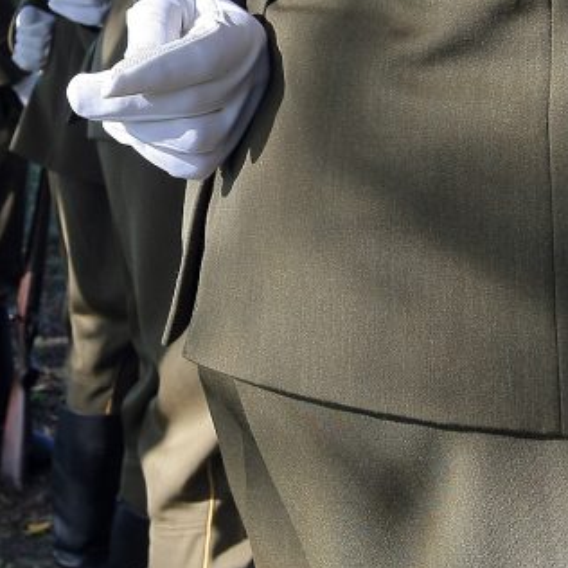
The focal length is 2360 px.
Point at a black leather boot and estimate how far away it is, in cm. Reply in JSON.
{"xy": [85, 507], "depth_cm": 423.7}
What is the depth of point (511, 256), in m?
2.31
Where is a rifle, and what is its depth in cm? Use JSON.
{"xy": [26, 338], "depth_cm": 466.1}
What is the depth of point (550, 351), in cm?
229.7
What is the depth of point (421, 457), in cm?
234.8
